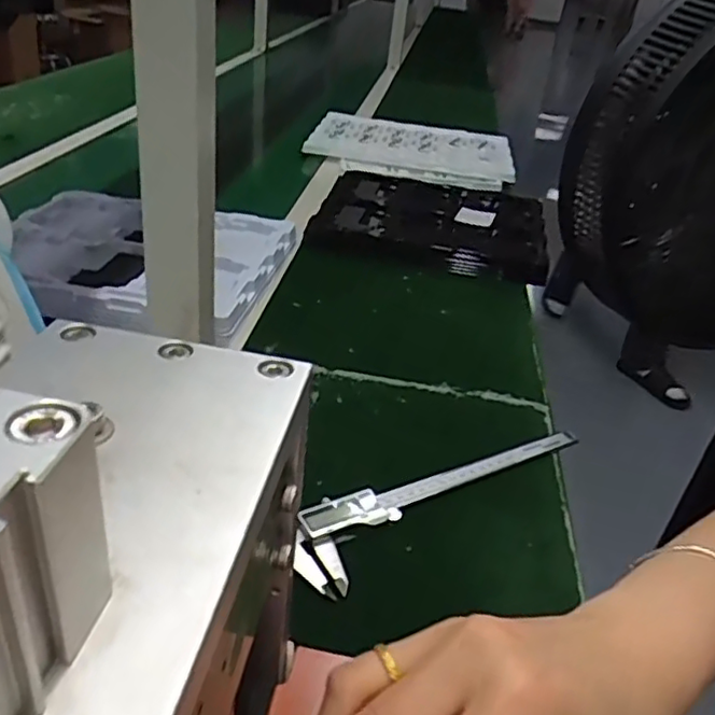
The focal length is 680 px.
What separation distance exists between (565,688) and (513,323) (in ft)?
1.970

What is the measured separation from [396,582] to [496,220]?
66.6 centimetres

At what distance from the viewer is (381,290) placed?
0.802m

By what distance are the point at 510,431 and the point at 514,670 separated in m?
0.419

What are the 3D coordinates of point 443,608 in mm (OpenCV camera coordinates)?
(54, 159, 431)

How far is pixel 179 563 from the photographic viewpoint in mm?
132

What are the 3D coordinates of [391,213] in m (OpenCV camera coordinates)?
(0.048, -0.202, 0.964)

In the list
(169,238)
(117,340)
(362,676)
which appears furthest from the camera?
(169,238)

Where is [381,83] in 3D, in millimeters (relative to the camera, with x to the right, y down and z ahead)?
(79, -901, 2256)

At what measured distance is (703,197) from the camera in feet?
2.095

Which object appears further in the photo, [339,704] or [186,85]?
[186,85]

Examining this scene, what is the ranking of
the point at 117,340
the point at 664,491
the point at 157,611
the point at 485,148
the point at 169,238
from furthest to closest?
the point at 664,491
the point at 485,148
the point at 169,238
the point at 117,340
the point at 157,611

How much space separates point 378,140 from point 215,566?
4.245 feet

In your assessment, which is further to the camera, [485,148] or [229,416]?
[485,148]

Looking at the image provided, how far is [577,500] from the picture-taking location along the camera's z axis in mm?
2304

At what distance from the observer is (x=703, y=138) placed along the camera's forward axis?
595mm

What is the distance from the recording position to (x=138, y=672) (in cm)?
11.3

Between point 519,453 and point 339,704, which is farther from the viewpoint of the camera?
point 519,453

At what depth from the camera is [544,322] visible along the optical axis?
2.364 meters

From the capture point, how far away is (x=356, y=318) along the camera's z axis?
0.762 meters

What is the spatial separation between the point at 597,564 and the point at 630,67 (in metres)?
2.031

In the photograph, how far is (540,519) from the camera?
1.655ft

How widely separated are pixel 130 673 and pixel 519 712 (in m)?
0.126
